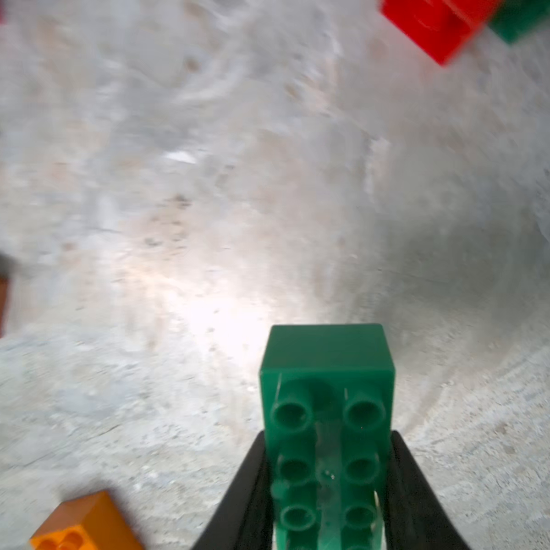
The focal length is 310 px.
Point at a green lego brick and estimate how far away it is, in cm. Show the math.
Location: (326, 367)
Endpoints: (265, 437), (389, 437)
Size in the image = 389 − 265 = 124 px
Real size ≈ 3.0 cm
Distance = focal length × real size / size in the image = 310 × 3.0 / 124 = 7.5 cm
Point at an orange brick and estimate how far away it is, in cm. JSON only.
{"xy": [85, 525], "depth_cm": 15.9}
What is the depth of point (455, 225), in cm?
13.2
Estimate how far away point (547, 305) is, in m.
0.139
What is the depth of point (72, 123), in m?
0.127
